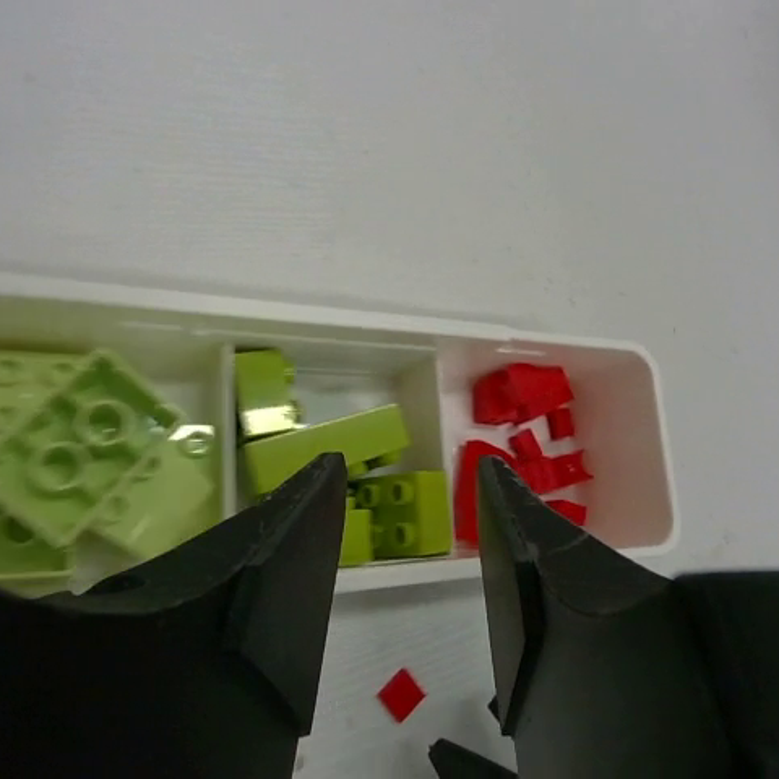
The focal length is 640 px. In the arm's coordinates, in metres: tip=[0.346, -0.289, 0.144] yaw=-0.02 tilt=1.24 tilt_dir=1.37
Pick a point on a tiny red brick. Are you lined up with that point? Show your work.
Tiny red brick: at (401, 693)
Going straight down, the gripper lands at: (274, 524)
Error right in the image ≈ 0.061 m
Error up in the image ≈ -0.070 m
Image right, in the arm's axes = (cos(yaw), sin(yaw)) = (cos(-0.02), sin(-0.02)) = (1.000, -0.020)
Image up, in the arm's axes = (-sin(yaw), cos(yaw)) = (0.020, 1.000)
Move = error right × image right + error up × image up = 0.061 × (1.000, -0.020) + (-0.070) × (0.020, 1.000) = (0.060, -0.071) m
Target = tip + move = (0.346, -0.289) + (0.060, -0.071) = (0.406, -0.360) m
Distance to move = √(0.060² + (-0.071)²) = 0.093 m
Lined up (within 0.02 m)? 0.093 ≥ 0.02, so no
